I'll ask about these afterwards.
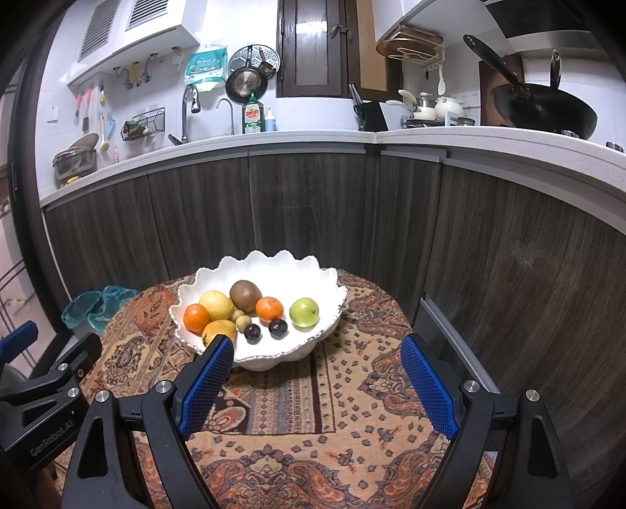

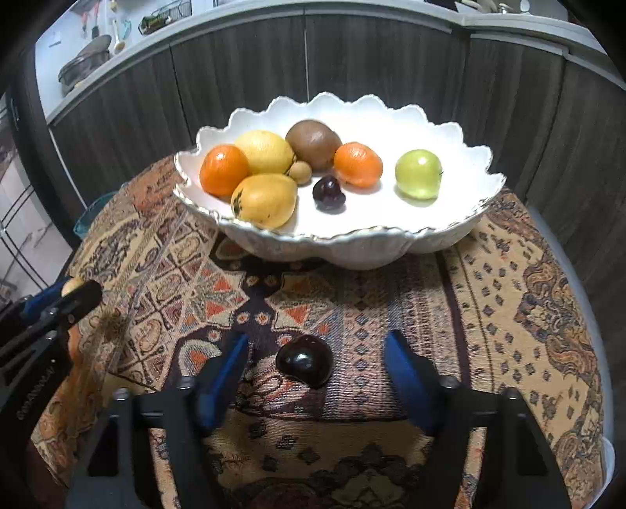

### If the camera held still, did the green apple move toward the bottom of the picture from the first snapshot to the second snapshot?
No.

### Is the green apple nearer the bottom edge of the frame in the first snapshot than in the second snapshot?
Yes.

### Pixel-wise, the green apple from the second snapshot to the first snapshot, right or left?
Left.

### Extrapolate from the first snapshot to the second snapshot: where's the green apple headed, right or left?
Right.

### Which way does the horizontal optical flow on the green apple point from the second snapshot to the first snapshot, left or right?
Left.

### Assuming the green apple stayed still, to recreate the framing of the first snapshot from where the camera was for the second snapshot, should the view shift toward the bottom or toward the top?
Toward the top.

